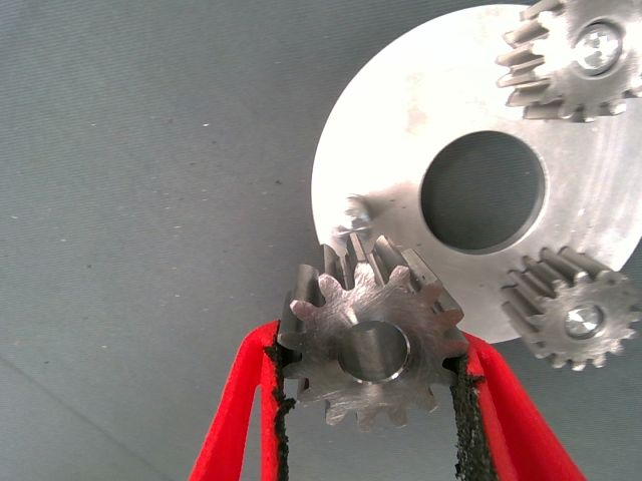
What distance is pixel (397, 254) from the camera at? Measure in centimeters.
8.8 cm
what's the gap in depth from pixel (80, 26) to pixel (201, 406)
Measure in centimeters.
5.2 cm
Next: pixel (448, 233) or pixel (70, 465), which is closer to the camera?
pixel (448, 233)
What is the depth value of pixel (242, 220)? Measure in centimeters.
16.8 cm
Quick check: how far is pixel (80, 26) from pixel (242, 220)? Measure in centimeters.
9.5 cm
If I'm looking through this camera, how far away is pixel (158, 84)? Measure in centimeters.
15.2 cm
